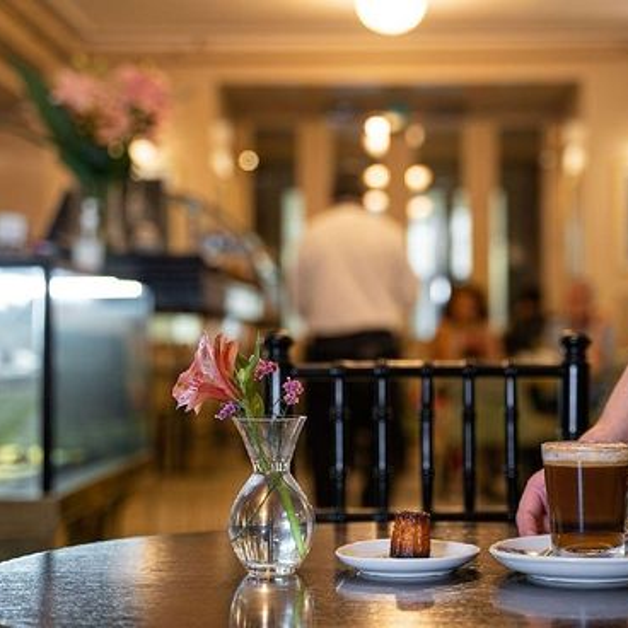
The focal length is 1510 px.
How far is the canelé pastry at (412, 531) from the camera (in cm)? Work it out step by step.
Edge pixels: (410, 510), (410, 558)
True size ≈ 4.5 cm
Size in pixels = 558 − 510 = 48 px
Depth = focal length × true size ÷ size in pixels = 1510 × 4.5 ÷ 48 = 141.6 cm
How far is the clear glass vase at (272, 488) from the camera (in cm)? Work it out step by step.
Edge pixels: (268, 417), (268, 578)
True size ≈ 15.0 cm
Size in pixels = 578 − 417 = 161 px
Depth = focal length × true size ÷ size in pixels = 1510 × 15.0 ÷ 161 = 140.7 cm
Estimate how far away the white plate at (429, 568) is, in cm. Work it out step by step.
Edge pixels: (334, 554), (479, 554)
True size ≈ 13.0 cm
Size in pixels = 479 − 334 = 145 px
Depth = focal length × true size ÷ size in pixels = 1510 × 13.0 ÷ 145 = 135.4 cm
